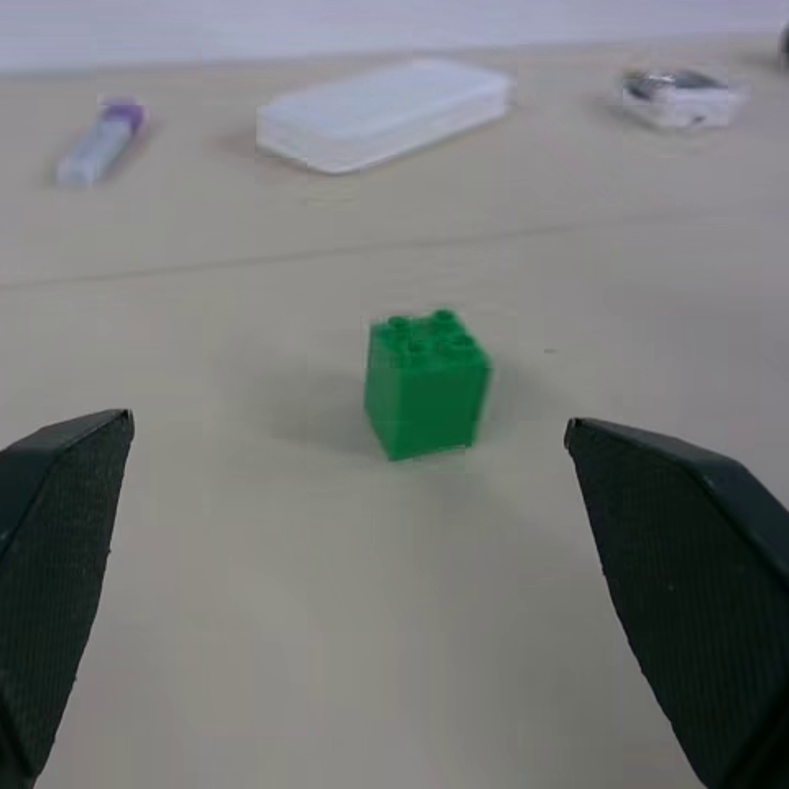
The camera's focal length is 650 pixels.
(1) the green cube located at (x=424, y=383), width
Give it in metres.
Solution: roughly 0.043 metres
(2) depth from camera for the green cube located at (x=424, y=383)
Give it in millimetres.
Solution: 199 millimetres from the camera.
